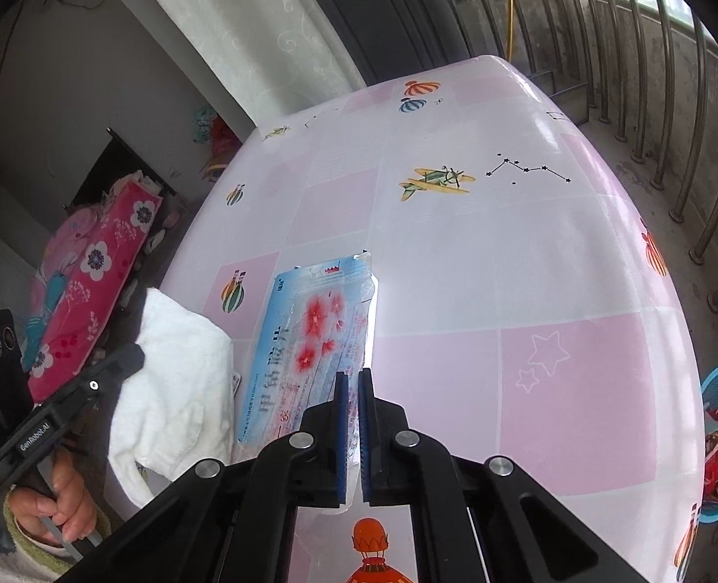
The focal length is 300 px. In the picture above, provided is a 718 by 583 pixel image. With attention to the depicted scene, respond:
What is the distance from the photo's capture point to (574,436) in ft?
0.377

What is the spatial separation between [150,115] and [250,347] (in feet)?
6.571

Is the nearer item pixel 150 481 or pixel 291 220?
pixel 150 481

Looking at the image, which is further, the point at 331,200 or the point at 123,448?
the point at 331,200

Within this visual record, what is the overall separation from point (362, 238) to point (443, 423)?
0.165 m

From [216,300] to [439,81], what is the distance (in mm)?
468

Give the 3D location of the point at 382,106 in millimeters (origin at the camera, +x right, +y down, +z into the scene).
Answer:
(38, -291, 416)

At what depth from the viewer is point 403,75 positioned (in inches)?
30.14

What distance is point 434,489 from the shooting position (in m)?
0.052

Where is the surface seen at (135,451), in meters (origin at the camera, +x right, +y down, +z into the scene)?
(-0.139, 0.097, 0.131)

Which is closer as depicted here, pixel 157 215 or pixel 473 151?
pixel 473 151

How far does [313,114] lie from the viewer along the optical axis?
53.1 cm

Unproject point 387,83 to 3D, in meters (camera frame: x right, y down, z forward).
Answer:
(0.057, -0.406, 0.492)

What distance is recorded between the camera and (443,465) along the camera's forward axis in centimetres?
5.9

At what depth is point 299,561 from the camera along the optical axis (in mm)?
131

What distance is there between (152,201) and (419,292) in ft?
7.611

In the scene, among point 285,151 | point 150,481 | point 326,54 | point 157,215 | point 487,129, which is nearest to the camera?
point 150,481

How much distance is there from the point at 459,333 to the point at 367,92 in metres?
0.521

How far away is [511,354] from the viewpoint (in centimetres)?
15.6

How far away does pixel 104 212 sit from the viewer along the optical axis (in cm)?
166.9

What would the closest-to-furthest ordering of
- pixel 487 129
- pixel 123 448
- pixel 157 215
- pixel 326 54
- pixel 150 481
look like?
pixel 123 448 < pixel 150 481 < pixel 487 129 < pixel 326 54 < pixel 157 215

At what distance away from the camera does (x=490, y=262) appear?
0.193 metres

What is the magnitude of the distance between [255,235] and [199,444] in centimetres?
24.7
